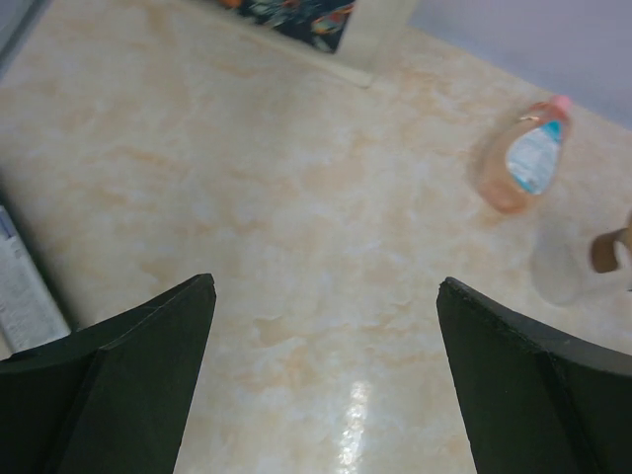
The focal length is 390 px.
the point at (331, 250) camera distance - 0.427 metres
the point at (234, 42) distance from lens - 0.461 metres
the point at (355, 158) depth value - 0.466 metres
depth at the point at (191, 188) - 0.401 metres
